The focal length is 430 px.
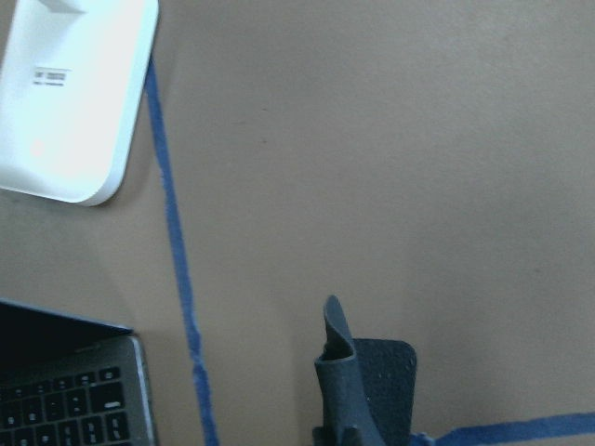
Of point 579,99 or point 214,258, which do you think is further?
point 214,258

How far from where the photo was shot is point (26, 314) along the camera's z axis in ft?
0.700

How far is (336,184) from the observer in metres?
0.259

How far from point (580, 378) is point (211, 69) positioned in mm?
282

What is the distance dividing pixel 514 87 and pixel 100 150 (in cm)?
25.9

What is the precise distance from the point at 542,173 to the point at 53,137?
31.0cm

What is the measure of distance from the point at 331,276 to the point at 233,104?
0.131 meters

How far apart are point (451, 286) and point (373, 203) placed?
0.207 feet

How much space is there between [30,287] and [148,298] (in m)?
0.102

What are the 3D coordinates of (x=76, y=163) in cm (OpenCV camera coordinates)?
(-15.1, -4.0, 29.3)

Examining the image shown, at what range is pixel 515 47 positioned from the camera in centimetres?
24.0

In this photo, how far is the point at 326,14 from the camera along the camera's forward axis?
275 mm

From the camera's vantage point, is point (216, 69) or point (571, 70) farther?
point (216, 69)

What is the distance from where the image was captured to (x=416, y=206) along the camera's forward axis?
9.60 inches

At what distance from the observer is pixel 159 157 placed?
0.974 ft

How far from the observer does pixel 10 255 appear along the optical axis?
0.324 meters

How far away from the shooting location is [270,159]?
0.897 ft

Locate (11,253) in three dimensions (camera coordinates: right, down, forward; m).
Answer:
(-0.217, 0.024, 0.324)

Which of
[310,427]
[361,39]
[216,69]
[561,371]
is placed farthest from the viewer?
[216,69]

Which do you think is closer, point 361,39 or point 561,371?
point 561,371

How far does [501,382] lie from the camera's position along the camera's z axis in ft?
0.723

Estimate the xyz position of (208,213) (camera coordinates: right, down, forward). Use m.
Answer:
(-0.059, -0.005, 0.281)

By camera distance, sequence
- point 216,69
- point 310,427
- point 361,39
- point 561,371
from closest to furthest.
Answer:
point 561,371, point 310,427, point 361,39, point 216,69
